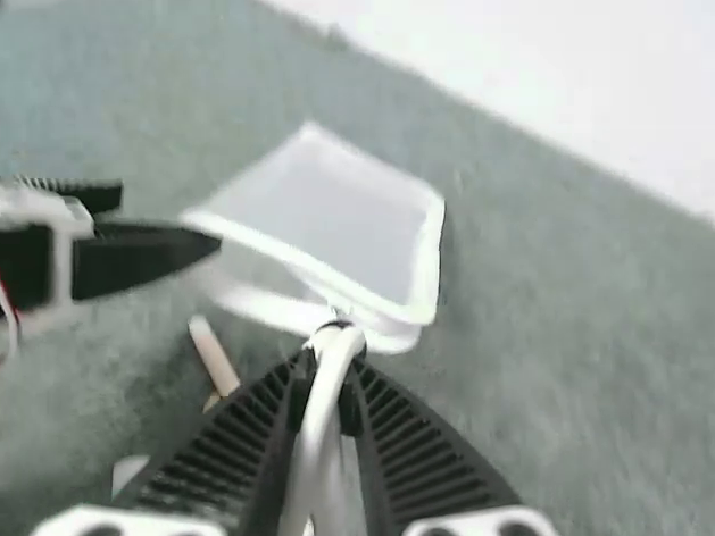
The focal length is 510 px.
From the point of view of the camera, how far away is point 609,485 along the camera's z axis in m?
0.302

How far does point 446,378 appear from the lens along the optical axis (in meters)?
0.336

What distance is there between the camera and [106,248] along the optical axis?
0.178 m

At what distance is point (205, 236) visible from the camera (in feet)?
0.712

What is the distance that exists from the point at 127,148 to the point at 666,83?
0.493 metres

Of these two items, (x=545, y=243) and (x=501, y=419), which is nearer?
(x=501, y=419)

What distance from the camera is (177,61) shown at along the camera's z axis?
1.845ft

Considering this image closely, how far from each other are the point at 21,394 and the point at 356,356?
267 mm

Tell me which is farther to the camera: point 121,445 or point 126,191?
point 126,191

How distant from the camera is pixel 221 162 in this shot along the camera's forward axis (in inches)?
18.00

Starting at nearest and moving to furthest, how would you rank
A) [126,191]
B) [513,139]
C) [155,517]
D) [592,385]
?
[155,517]
[592,385]
[126,191]
[513,139]

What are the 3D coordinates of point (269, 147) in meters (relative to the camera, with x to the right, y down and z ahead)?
(-0.082, -0.113, 0.481)

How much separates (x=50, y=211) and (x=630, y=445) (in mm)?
335

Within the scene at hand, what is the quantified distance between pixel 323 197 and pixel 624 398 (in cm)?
27.3

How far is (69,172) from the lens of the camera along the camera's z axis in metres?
0.432

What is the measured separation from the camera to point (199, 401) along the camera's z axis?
1.000 ft

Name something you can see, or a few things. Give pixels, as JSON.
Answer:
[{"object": "thin white zip-pull cord", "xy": [333, 338]}]

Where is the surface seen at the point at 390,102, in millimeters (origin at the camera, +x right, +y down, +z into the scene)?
(35, -176, 547)
